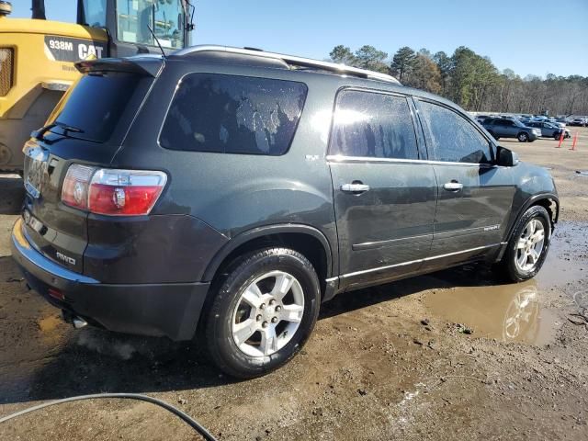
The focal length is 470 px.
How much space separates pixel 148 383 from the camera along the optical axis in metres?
2.92

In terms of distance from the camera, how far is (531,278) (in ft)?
17.2

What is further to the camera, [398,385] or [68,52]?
[68,52]

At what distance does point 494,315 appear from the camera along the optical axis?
13.9 feet

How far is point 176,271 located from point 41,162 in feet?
3.82

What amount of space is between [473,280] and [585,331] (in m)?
1.24

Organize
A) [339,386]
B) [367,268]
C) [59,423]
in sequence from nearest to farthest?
[59,423] < [339,386] < [367,268]

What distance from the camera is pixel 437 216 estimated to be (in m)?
3.94

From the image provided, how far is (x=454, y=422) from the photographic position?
2730 mm

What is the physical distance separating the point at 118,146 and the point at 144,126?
0.18 meters

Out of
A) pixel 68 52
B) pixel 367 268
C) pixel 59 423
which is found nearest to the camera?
pixel 59 423

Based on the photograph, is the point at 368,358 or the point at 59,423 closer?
the point at 59,423

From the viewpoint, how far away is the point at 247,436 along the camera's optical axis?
8.21ft

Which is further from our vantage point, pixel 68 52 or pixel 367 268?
pixel 68 52

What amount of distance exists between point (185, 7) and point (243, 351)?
594 cm

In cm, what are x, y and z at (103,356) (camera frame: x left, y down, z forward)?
(129, 92, 317)

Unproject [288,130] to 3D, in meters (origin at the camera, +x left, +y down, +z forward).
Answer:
(0.04, -0.58, 3.04)

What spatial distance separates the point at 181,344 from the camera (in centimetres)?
339

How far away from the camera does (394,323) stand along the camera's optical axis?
155 inches

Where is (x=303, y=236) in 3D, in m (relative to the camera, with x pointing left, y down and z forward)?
(-0.06, 0.11, 3.09)

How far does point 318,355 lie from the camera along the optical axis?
3.36 metres

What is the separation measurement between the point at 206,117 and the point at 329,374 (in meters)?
1.83

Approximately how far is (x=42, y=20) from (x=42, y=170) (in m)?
4.68
